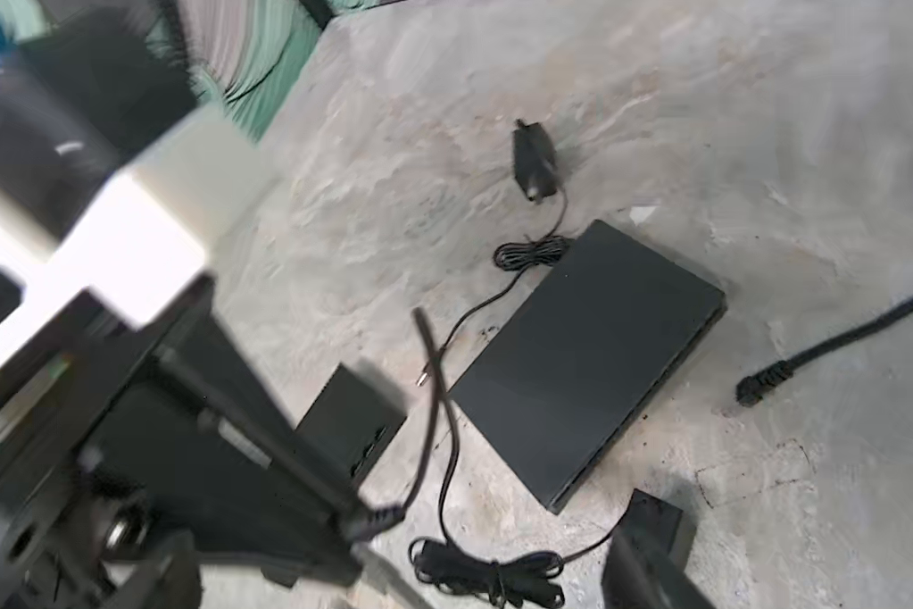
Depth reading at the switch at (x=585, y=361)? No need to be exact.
379 millimetres or so.

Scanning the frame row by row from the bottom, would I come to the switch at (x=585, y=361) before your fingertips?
No.

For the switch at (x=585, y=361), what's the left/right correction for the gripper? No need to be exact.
It's 120 millimetres right.

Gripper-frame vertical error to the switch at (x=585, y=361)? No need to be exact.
It's 157 millimetres down in the gripper's frame.

